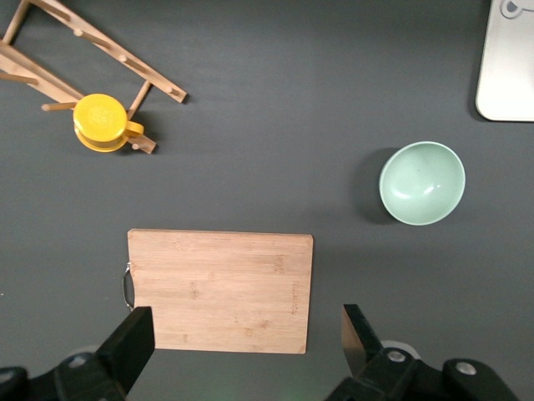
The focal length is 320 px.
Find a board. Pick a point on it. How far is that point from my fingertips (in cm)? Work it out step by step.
Where the fingertips would meet: pixel (249, 326), depth ~ 16.4 cm
Board: pixel (223, 291), depth ~ 59.8 cm
Ahead = object depth - fingertip depth = 59.8 - 16.4 = 43.4 cm
Right of the fingertips ~ -7.5 cm
Down from the fingertips ~ 10.1 cm
Straight-line distance = sqrt(ahead**2 + right**2 + down**2) = sqrt(43.4**2 + (-7.5)**2 + 10.1**2) = 45.2 cm
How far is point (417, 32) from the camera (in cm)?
51.7
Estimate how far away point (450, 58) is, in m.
0.525
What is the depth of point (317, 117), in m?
0.545
